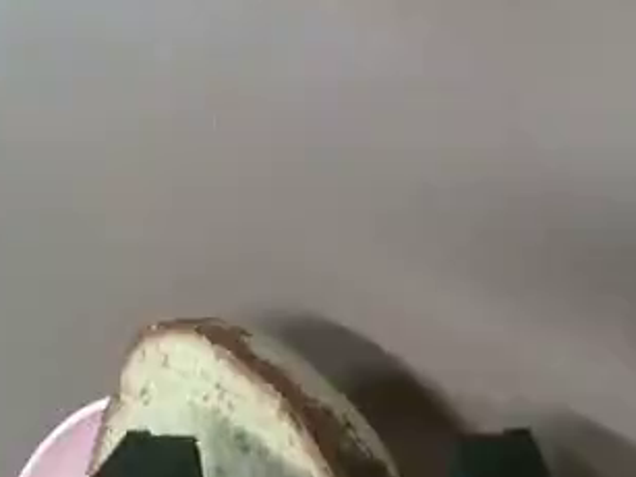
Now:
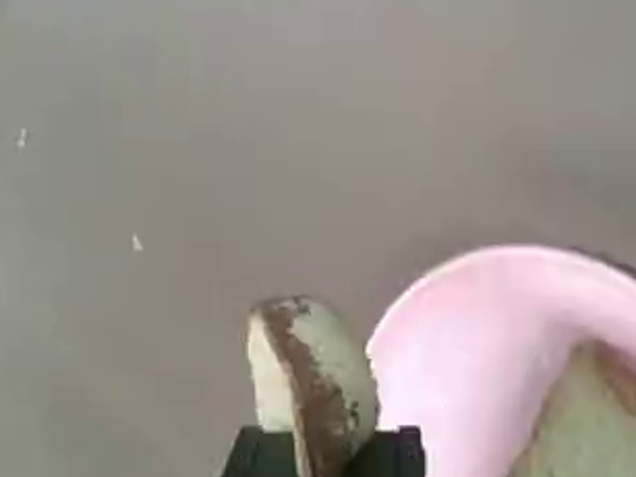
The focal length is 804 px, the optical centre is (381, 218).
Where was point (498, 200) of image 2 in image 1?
[178, 305]
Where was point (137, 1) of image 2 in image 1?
out of view
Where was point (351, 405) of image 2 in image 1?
moved
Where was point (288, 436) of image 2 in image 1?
on the gripper
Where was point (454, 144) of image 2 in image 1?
[132, 227]
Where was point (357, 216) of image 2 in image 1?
[33, 324]
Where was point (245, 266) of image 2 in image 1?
out of view
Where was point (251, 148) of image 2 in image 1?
out of view
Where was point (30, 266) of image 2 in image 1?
out of view
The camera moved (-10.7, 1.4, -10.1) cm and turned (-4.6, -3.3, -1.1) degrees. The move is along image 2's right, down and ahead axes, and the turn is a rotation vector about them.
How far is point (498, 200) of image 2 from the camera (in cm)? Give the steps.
Match in image 1: (178, 305)
Lens distortion: small
Corrected for the turn = (178, 305) rotated by (4.6, 3.3, 1.1) degrees = (227, 236)
Parallax in x = 227 - 498 = -271 px
Pixels from centre = 227 - 381 = -154 px
Depth = (focal length × move right - pixels from centre × move ahead) / parallax = (804 × (-10.7) - (-154) × (-10.1)) / (-271) = (-8602.8 - 1555.4) / (-271) = -10158.2 / (-271) = 37.5 cm
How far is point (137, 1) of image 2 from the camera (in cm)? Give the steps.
Match in image 1: out of view, so can't triangulate
Estimated depth ≈ 54.3 cm
